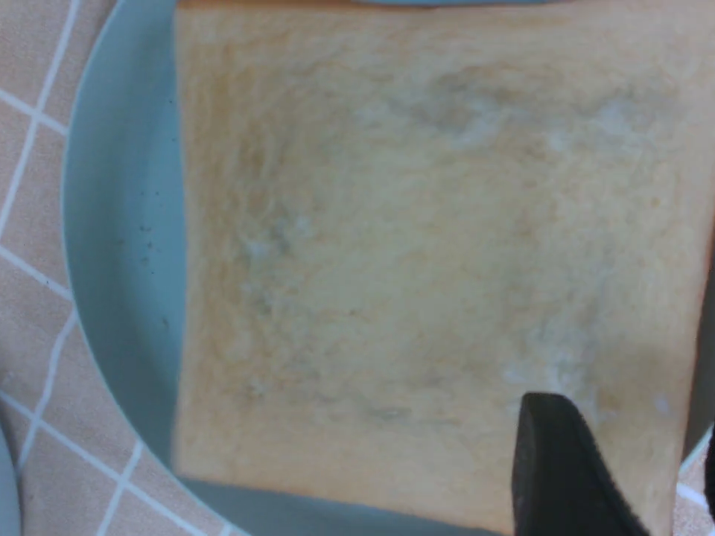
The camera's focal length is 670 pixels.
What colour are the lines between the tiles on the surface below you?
Whitish
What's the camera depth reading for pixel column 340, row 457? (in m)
0.157 m
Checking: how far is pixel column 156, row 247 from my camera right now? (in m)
0.224 m
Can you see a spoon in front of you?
No, I can't see a spoon.
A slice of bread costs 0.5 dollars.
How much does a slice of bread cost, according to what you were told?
A slice of bread costs 0.5 dollars.
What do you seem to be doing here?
I seem to be picking up or placing a flat, square item at a plate.
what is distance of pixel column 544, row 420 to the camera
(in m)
0.101 m
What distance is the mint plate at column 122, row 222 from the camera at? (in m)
0.224 m
